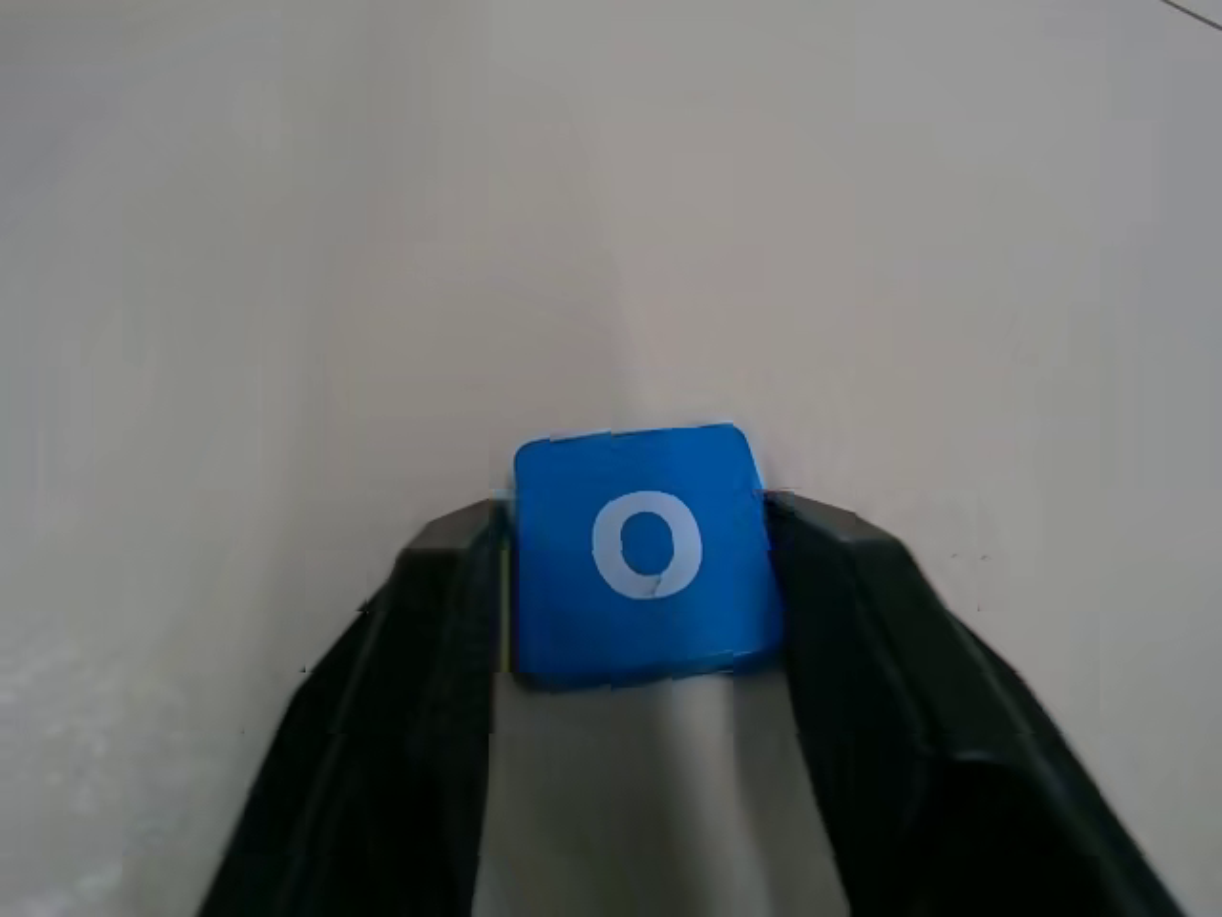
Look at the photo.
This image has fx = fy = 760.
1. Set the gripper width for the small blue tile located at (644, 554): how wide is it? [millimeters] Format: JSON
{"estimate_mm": 32}
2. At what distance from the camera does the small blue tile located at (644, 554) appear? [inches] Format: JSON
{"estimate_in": 3.7}
